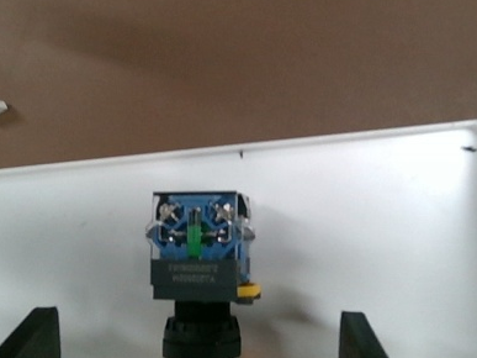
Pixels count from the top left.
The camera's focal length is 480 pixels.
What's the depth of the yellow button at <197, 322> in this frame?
7.0 inches

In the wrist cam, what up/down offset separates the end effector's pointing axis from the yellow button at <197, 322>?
0.3 inches down

